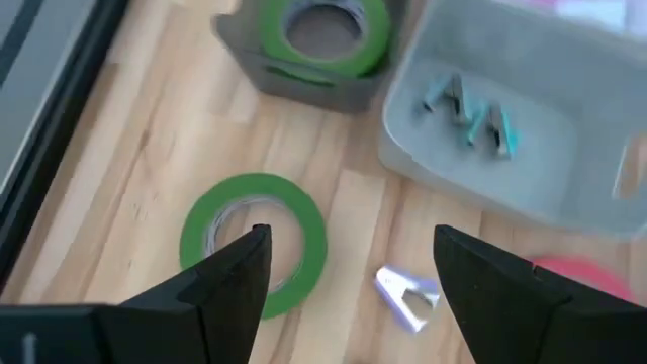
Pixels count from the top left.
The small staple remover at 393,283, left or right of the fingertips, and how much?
0.04 m to the right to line up with the small staple remover at 393,283.
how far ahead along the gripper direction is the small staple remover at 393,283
0.13 m.
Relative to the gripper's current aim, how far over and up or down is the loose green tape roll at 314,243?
Move the gripper 0.02 m to the left and 0.08 m down.
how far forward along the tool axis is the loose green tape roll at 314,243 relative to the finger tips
Roughly 0.13 m.
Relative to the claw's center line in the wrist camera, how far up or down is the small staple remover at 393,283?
Jog 0.11 m down.
